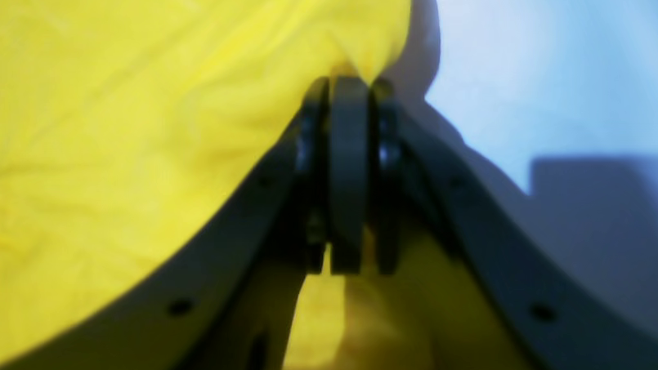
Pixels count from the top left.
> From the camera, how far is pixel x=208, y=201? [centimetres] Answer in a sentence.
Seen from the camera, pixel x=208, y=201 lies at a depth of 14.6 cm.
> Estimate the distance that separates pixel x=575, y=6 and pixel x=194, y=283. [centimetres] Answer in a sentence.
The Euclidean distance from pixel x=575, y=6 to pixel x=194, y=283 measures 10.8 cm.
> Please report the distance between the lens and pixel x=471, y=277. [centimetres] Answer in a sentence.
Looking through the camera, pixel x=471, y=277 is about 6.5 cm away.
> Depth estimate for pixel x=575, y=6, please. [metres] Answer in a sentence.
From the viewpoint of this photo, pixel x=575, y=6 is 0.106 m away.
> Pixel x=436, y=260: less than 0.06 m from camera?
no
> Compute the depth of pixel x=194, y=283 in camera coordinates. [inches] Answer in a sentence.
The camera sees pixel x=194, y=283 at a depth of 2.6 in.
